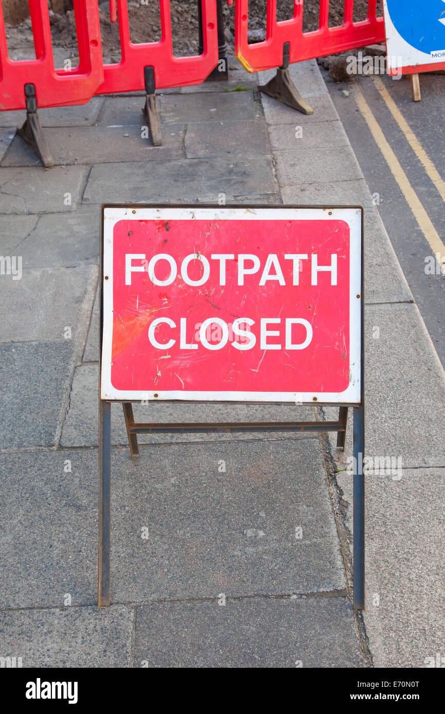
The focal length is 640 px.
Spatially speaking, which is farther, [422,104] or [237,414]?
[422,104]

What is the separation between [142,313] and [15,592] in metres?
1.35

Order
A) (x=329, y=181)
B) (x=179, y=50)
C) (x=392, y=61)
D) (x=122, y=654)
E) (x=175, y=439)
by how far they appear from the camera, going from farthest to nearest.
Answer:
(x=179, y=50), (x=392, y=61), (x=329, y=181), (x=175, y=439), (x=122, y=654)

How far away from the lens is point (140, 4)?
34.3 ft

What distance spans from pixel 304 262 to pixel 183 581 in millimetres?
1497

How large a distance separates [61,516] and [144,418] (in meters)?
0.79

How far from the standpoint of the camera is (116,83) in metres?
6.81

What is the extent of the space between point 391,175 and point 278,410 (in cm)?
367

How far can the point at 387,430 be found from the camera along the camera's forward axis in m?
3.58

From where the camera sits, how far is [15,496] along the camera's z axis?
10.7 ft

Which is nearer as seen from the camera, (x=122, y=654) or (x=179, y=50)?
(x=122, y=654)

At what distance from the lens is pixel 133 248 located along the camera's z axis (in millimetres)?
2689

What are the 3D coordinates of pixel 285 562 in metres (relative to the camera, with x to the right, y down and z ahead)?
(0.29, 0.93, 2.90)

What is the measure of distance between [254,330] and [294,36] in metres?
5.99

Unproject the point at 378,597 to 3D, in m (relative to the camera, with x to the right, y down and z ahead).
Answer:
(0.67, 1.03, 2.74)

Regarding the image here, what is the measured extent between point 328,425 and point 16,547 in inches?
61.7

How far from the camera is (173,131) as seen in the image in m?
7.34

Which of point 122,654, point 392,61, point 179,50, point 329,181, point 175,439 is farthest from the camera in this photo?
point 179,50

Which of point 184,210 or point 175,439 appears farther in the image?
point 175,439

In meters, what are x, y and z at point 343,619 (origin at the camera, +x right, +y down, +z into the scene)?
(0.51, 1.10, 2.66)

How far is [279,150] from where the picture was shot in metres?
6.78

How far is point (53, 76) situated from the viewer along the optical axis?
6.42 meters

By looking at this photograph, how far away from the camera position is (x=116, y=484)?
10.9ft
